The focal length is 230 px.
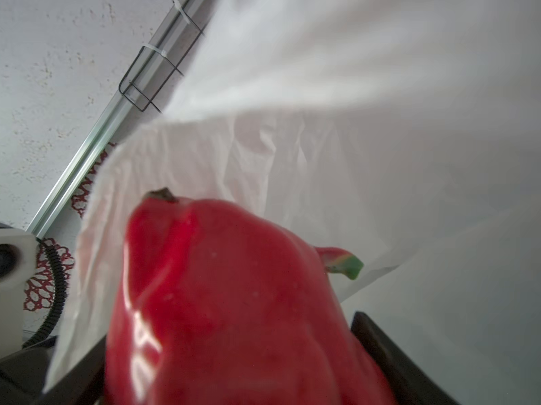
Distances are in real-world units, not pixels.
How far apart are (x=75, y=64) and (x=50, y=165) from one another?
17.5 cm

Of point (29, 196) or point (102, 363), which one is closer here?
point (102, 363)

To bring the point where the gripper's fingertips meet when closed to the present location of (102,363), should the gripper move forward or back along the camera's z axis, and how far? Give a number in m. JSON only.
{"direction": "back", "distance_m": 0.035}

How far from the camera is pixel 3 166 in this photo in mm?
350

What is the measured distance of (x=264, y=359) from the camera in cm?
5.9

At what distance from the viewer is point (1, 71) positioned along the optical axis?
30.3cm

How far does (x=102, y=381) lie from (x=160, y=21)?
453 mm

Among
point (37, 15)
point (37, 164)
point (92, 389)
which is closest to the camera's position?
point (92, 389)

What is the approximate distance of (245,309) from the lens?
0.063m

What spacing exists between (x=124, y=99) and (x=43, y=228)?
288 mm

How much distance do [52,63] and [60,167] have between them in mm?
165

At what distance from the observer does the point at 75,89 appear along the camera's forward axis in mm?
345

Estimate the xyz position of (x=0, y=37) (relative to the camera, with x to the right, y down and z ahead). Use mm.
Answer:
(-399, -229, 290)

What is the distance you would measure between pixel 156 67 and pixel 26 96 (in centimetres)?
21.5

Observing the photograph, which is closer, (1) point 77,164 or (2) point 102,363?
(2) point 102,363

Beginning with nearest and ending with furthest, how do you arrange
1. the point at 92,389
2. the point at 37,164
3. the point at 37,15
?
the point at 92,389 → the point at 37,15 → the point at 37,164

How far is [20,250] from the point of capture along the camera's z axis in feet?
0.401

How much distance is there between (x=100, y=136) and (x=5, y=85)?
0.146 metres

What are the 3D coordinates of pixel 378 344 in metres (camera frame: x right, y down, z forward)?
(0.033, 0.041, 0.075)

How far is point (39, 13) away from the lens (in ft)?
0.971

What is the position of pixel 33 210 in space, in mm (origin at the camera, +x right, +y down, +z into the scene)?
(-460, 15, 395)

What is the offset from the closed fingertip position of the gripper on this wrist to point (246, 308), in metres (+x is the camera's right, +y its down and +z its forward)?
(0.004, -0.021, -0.031)

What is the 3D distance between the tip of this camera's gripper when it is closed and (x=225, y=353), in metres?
0.040

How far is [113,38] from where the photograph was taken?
33.7cm

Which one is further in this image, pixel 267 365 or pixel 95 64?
pixel 95 64

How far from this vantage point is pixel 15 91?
318mm
